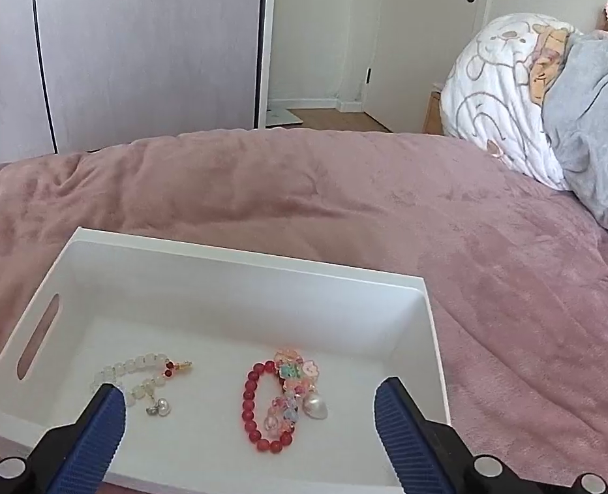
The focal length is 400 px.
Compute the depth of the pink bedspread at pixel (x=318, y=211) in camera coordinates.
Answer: 523 millimetres or so.
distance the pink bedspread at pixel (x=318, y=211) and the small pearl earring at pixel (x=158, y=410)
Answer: Estimated: 324 millimetres.
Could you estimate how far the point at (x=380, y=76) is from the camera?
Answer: 2332 millimetres.
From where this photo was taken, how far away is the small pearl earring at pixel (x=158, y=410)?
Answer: The depth is 286 millimetres.
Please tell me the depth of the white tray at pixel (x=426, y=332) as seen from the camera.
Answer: The depth is 281 millimetres.
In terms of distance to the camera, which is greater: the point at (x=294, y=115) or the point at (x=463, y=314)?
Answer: The point at (x=294, y=115) is the farther one.
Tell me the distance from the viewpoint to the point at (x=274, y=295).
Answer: It's roughly 314 millimetres from the lens.
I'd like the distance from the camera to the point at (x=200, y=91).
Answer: I'd estimate 1595 millimetres.
